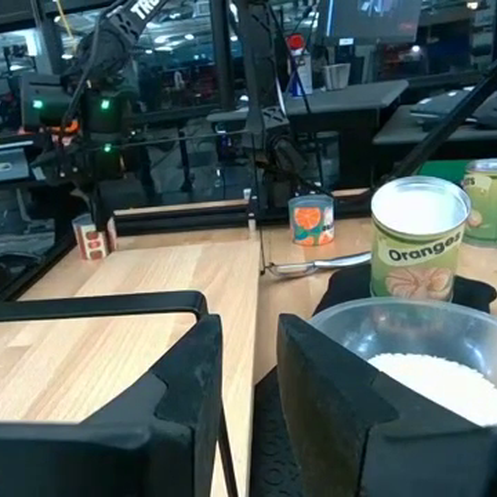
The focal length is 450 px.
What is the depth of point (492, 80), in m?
0.650
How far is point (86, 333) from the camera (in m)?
0.406
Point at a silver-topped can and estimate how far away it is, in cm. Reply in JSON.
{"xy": [420, 206], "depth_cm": 33.3}
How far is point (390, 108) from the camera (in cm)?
110.0
